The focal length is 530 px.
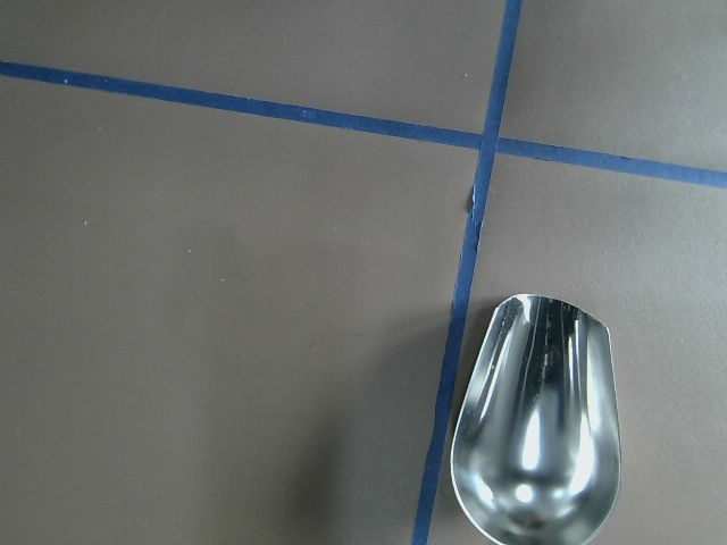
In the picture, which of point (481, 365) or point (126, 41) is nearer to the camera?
point (481, 365)

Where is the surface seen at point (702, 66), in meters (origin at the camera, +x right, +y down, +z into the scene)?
(0.221, -0.134, 0.342)

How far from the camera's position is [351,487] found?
0.352 meters

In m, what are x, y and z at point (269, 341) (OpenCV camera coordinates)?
(-0.064, 0.047, 0.354)

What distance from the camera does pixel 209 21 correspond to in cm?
35.5

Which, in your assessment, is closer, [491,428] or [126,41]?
[491,428]

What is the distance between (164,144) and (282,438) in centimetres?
21.5

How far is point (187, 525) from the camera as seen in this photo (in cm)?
35.6

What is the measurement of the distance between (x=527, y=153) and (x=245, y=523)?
31.2cm

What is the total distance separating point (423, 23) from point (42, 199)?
28.5 centimetres

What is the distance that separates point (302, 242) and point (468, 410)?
15.2 cm

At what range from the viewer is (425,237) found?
349 mm

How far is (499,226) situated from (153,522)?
0.308 meters

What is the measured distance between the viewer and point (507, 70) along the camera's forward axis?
347 millimetres

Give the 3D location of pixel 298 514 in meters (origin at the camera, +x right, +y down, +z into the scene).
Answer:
(-0.045, 0.164, 0.353)

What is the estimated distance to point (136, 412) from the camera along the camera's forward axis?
0.358 m

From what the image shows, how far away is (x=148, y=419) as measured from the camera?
14.07 inches

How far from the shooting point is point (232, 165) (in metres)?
0.354

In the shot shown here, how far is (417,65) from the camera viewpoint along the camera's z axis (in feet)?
1.146

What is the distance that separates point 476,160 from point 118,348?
0.273m
